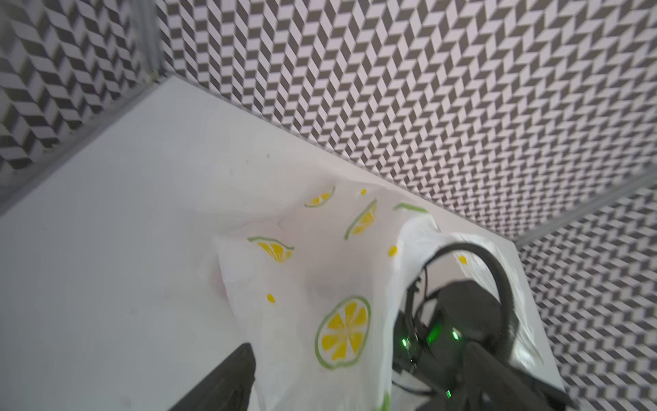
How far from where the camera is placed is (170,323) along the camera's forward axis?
0.310 meters

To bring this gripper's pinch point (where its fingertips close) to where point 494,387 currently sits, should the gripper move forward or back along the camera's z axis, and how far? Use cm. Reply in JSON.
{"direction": "back", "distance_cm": 2.3}

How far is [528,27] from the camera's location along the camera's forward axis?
417 millimetres

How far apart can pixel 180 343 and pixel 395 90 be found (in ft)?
1.923

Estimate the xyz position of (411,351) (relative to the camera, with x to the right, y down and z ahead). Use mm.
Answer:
(75, 142, 262)

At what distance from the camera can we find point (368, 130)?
60.7cm

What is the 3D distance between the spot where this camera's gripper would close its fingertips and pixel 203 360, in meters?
0.312

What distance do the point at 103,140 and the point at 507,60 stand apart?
75.7 centimetres

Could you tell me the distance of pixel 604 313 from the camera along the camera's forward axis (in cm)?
59.9

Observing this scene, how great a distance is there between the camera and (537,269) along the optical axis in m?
0.788

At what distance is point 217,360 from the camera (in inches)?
12.35

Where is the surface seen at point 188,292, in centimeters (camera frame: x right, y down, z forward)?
(-22.9, 10.3, 33.5)

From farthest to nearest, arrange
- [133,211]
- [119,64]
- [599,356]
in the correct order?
[599,356] > [119,64] > [133,211]

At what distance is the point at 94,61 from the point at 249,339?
51.9 centimetres

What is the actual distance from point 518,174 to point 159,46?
939 millimetres

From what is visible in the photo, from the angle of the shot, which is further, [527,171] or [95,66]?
[527,171]

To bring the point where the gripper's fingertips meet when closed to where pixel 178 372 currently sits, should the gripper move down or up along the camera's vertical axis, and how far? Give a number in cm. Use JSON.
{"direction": "down", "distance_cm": 13.2}

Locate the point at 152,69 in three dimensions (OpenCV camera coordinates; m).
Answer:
(-0.423, -0.304, 0.504)

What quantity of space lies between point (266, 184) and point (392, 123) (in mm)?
344

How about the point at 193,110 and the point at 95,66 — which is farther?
the point at 193,110

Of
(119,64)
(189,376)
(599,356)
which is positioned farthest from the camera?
(599,356)

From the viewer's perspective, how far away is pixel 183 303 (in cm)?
32.6

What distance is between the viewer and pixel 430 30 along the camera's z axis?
1.439 feet

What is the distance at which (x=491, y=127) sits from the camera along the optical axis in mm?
569

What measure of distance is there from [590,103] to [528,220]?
40.2cm

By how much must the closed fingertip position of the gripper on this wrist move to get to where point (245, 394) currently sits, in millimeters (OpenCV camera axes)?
(-36, 10, -10)

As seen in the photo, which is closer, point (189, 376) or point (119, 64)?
point (189, 376)
